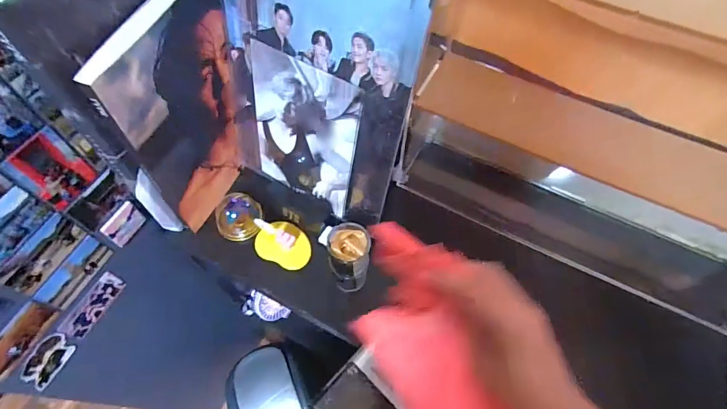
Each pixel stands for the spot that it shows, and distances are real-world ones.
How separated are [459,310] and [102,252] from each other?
18.45 inches

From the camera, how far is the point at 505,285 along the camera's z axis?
0.304 metres

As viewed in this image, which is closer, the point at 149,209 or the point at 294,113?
the point at 294,113

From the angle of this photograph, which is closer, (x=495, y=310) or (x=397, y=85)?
(x=495, y=310)

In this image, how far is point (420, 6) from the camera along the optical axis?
0.332 meters

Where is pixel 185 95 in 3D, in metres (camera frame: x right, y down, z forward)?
(-0.199, -0.121, 0.439)

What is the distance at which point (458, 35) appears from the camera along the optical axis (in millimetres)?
504

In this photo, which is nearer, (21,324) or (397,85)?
(397,85)

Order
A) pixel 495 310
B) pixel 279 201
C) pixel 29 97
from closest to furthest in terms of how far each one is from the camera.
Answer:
pixel 495 310
pixel 29 97
pixel 279 201

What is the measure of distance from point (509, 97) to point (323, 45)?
0.268m

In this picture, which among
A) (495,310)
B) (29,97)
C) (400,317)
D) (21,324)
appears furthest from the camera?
(21,324)

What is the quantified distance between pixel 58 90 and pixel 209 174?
0.225m

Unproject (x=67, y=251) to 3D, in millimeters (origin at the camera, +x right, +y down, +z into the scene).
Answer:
(-350, 55, 466)

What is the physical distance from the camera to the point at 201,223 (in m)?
0.592

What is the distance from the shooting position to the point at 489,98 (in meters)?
0.544

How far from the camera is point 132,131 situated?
389mm

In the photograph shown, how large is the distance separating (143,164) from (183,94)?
0.088 m

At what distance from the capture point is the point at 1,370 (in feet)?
1.470

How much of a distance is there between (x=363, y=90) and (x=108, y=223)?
367 millimetres

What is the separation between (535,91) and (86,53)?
1.619 ft

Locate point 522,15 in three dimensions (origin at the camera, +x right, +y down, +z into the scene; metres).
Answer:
(0.185, -0.220, 0.459)

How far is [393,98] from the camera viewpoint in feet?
1.334

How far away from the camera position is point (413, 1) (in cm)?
33.3
